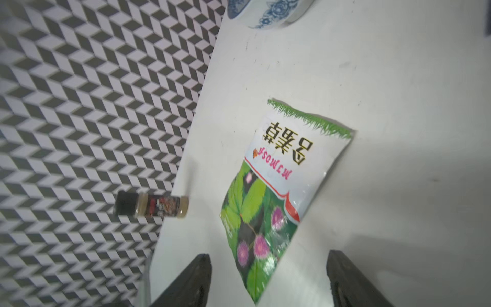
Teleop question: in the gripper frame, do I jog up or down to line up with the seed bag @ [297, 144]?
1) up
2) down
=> 1
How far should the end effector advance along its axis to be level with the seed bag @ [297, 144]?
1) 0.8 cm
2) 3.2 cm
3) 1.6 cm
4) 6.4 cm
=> 4
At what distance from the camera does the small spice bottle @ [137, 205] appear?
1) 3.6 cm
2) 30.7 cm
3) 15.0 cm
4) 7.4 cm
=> 2
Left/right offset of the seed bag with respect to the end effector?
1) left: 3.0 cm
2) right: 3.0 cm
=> 2
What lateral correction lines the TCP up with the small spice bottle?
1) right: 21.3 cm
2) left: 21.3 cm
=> 2
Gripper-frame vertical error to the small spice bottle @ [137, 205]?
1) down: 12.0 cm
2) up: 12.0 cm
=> 1
